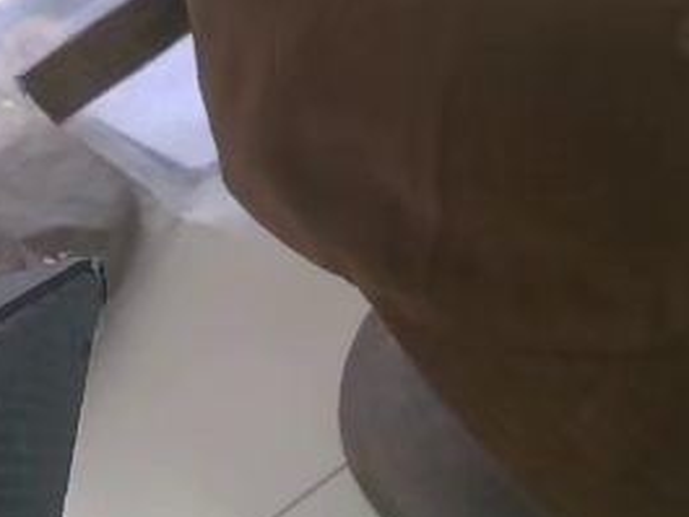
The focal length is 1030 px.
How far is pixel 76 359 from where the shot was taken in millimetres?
94

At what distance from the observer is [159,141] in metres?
0.430

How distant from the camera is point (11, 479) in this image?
0.078 m

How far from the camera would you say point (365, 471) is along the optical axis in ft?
1.120

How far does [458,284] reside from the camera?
0.209 metres

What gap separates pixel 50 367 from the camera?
0.088m

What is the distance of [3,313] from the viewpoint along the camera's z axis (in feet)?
0.269

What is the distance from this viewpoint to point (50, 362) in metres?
0.088
